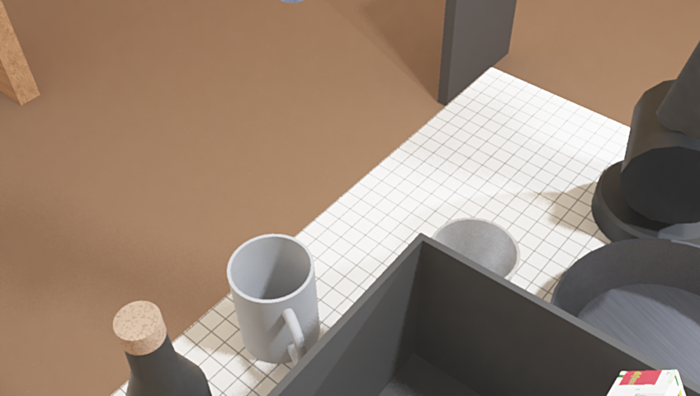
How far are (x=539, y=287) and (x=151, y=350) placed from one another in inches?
17.13

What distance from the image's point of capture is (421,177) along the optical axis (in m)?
0.874

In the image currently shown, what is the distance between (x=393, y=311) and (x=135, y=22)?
231.0cm

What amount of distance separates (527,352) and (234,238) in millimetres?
1410

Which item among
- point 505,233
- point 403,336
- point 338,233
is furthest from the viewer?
point 338,233

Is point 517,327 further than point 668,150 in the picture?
No

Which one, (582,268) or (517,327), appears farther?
(582,268)

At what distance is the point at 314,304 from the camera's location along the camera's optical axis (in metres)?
0.679

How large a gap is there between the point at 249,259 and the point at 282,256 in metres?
0.032

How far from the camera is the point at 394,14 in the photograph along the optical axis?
264.4 centimetres

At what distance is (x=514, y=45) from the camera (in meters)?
2.494

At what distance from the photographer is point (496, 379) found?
63.9 cm

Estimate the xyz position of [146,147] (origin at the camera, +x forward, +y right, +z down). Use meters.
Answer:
(2.180, -0.604, -0.151)

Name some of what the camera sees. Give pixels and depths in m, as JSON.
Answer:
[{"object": "mug", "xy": [275, 279], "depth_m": 0.730}]

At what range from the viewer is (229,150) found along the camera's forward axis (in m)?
2.162

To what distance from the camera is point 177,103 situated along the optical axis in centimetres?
231.9

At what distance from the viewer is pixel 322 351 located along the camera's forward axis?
52.1 cm

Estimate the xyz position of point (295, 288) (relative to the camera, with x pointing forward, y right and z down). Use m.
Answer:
(0.737, -0.055, 0.091)
